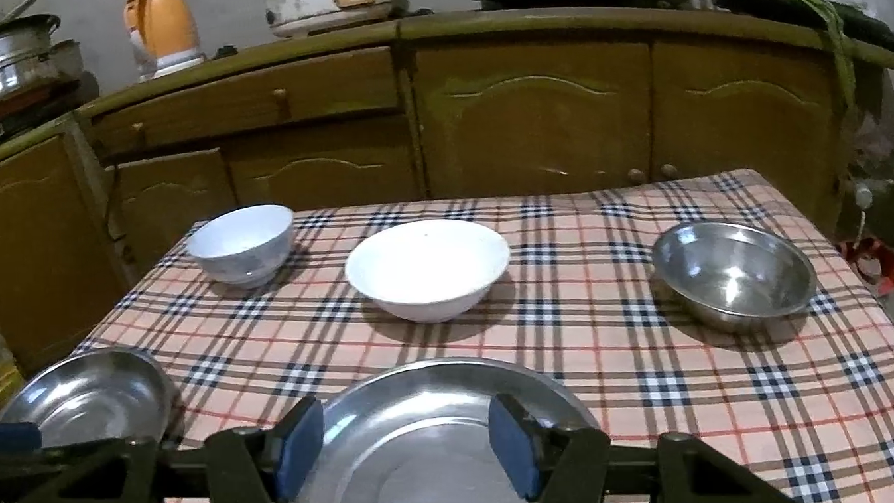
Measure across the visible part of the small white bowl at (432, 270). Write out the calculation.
Actual size ≈ 14.4 cm
Edges: (345, 271), (504, 271)
Size in the image = 504 − 345 = 159 px
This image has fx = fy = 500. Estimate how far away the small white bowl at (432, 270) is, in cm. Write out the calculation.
Distance from the camera = focal length × actual size ÷ size in the image = 500 × 14.4 ÷ 159 = 45.3 cm
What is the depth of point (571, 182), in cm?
75.2
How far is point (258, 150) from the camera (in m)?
0.870
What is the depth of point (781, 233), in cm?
46.2
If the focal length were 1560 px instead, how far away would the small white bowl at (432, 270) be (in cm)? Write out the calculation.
Distance from the camera = focal length × actual size ÷ size in the image = 1560 × 14.4 ÷ 159 = 141.3 cm
